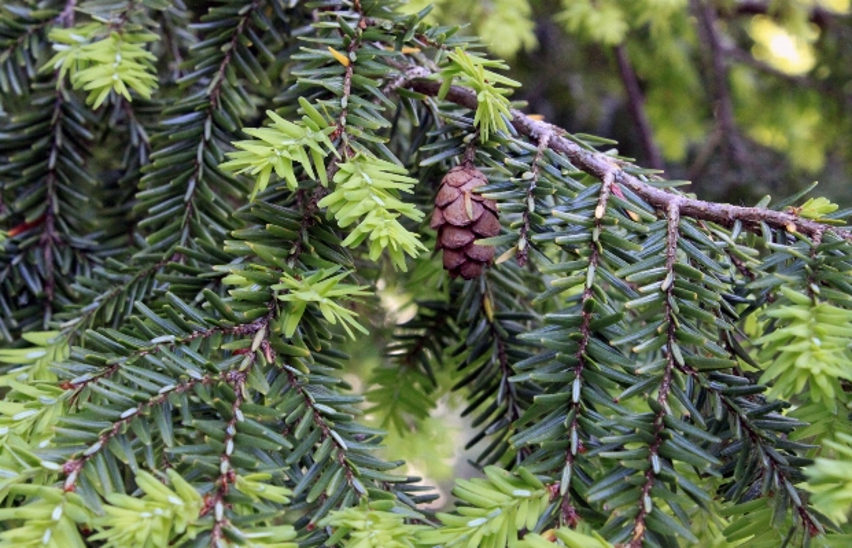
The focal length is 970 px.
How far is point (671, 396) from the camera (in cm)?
17.9
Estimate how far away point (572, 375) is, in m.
0.186
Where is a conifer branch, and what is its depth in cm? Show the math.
Position in the image: (581, 355)
Endpoints: (564, 522), (608, 173)
Apparent size = √((608 - 564)² + (522 - 173)²) = 352 px
True size ≈ 6.6 cm
Distance = focal length · true size / apparent size = 970 · 6.6 / 352 = 18.2 cm
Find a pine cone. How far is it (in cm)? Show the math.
Position in the image: (464, 221)
Endpoints: (461, 165), (467, 279)
Apparent size = √((467 - 461)² + (279 - 165)²) = 114 px
True size ≈ 2.4 cm
Distance = focal length · true size / apparent size = 970 · 2.4 / 114 = 20.4 cm
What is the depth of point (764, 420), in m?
0.185
